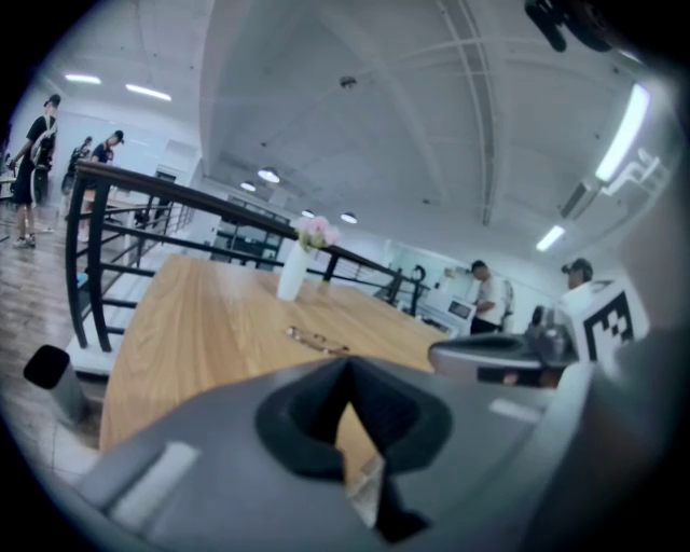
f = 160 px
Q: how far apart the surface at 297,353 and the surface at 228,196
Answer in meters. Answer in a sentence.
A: They're about 7.02 metres apart.
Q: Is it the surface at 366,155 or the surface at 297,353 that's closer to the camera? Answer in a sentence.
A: I'd say the surface at 297,353.
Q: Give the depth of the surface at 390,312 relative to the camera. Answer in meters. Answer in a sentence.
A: I'd say 0.93 metres.
